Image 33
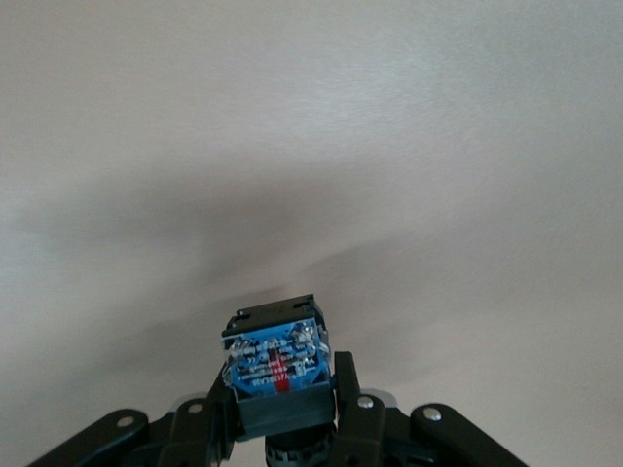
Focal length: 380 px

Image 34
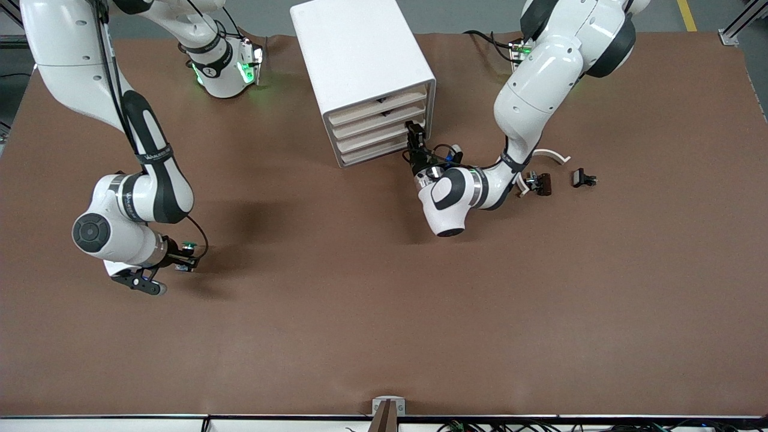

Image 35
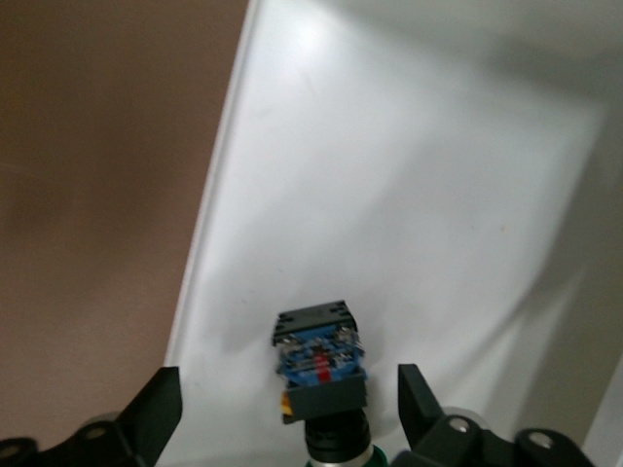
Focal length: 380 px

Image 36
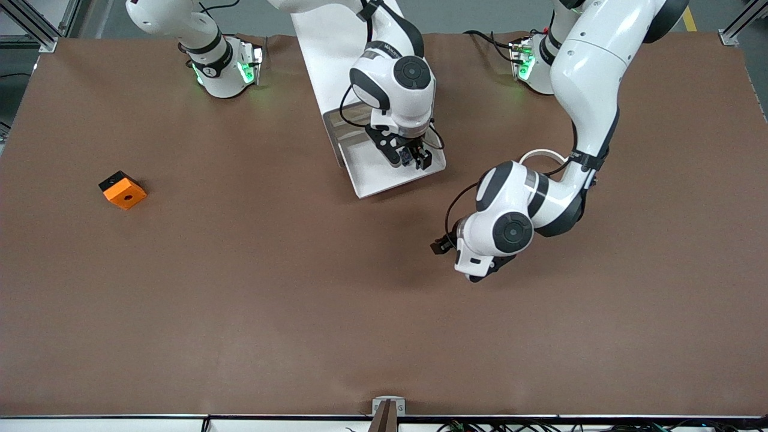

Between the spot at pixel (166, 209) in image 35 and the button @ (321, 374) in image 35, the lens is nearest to the button @ (321, 374) in image 35.
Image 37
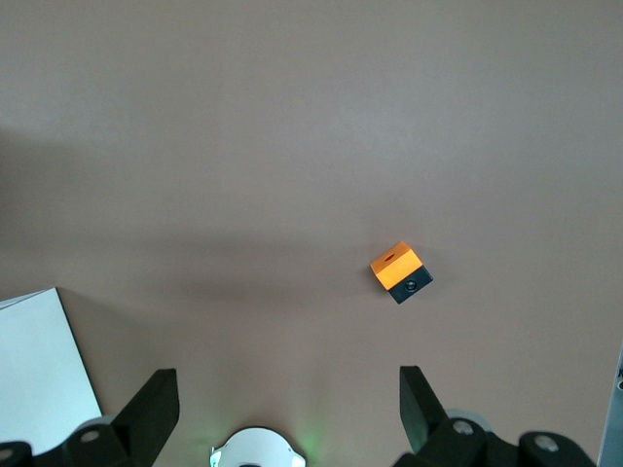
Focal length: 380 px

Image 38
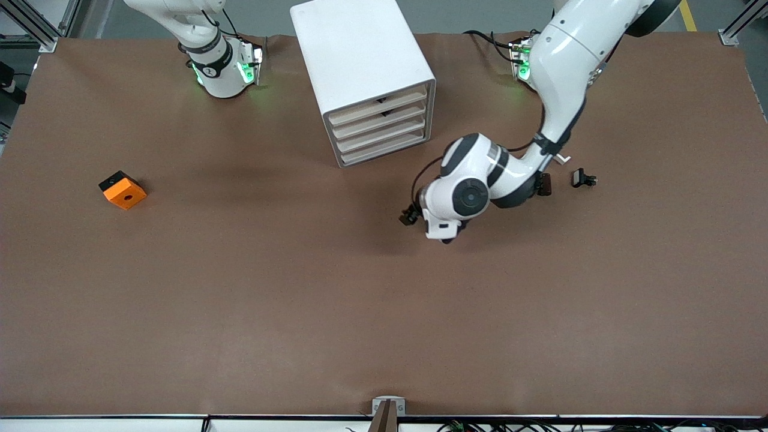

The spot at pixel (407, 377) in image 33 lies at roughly 20.6 cm from the camera.
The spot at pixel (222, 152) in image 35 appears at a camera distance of 17.5 cm.
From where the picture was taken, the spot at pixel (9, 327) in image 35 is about 19.4 cm away.
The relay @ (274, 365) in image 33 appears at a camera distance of 13.2 cm.
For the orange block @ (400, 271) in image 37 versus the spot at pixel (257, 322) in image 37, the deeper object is the spot at pixel (257, 322) in image 37.
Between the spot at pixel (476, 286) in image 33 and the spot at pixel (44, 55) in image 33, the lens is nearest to the spot at pixel (44, 55) in image 33.
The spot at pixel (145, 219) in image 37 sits 68.3 cm from the camera.
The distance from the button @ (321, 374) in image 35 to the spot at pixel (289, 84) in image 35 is 12.6 cm.
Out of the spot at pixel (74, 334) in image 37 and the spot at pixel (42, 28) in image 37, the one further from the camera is the spot at pixel (74, 334) in image 37.
